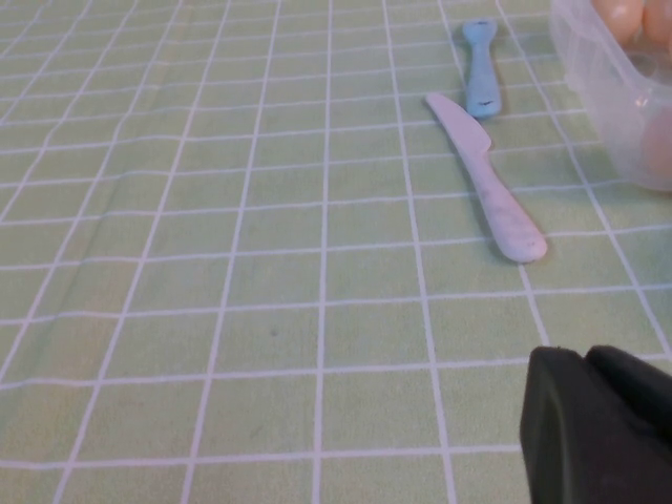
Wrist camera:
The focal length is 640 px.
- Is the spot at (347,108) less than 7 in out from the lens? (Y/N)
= N
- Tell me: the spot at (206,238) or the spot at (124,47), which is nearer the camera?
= spot at (206,238)
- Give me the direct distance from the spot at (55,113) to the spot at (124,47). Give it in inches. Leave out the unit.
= 4.3
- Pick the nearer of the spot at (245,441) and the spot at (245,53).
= spot at (245,441)
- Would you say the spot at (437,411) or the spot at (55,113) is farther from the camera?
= spot at (55,113)
